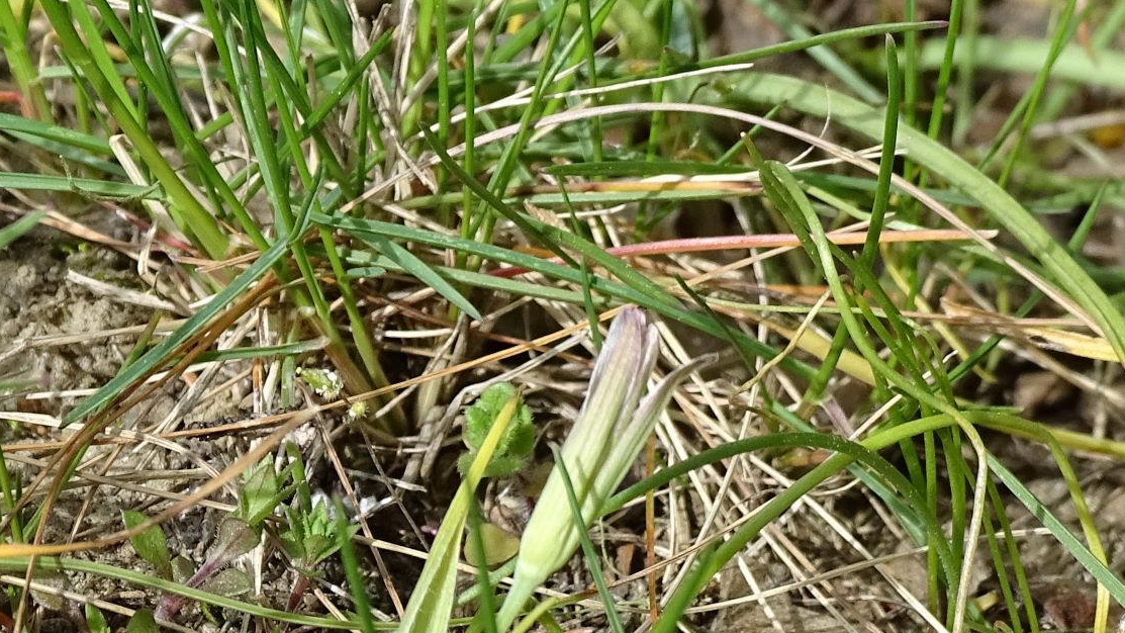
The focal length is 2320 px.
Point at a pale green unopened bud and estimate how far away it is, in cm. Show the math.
Pixel: (594, 450)
Opposite edges: (505, 619), (654, 324)
Span in the image = sqrt((654 - 505)**2 + (619 - 324)**2) = 330 px
Actual span ~ 2.5 cm
Depth = focal length * actual span / span in the image = 2320 * 2.5 / 330 = 17.6 cm
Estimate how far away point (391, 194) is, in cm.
20.5
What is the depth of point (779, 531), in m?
0.21
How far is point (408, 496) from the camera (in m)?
0.21
